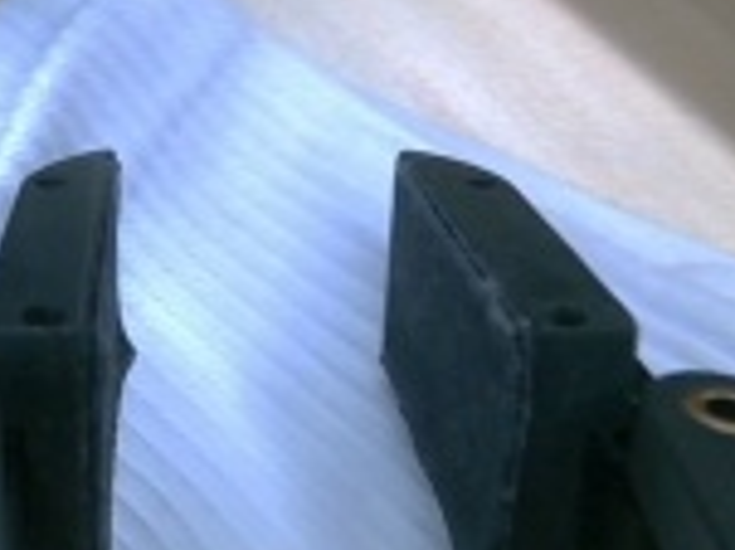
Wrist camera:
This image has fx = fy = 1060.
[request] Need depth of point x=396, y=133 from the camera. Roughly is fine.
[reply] approximately 0.15 meters
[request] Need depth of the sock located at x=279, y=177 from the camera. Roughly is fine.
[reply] approximately 0.15 meters
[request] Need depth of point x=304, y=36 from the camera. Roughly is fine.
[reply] approximately 0.16 meters
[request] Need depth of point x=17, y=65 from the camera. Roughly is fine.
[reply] approximately 0.16 meters
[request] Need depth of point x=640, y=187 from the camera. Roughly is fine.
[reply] approximately 0.15 meters
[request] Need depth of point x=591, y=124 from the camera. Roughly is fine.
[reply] approximately 0.15 meters
